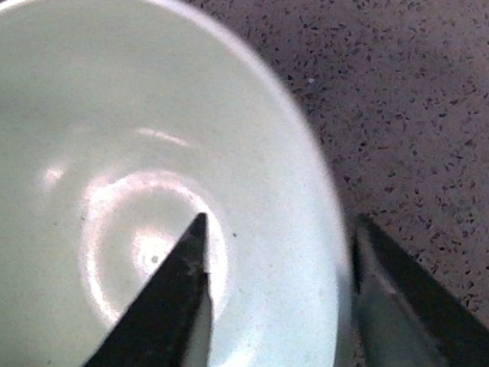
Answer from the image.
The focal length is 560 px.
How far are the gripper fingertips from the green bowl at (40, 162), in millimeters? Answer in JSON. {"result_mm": 91}
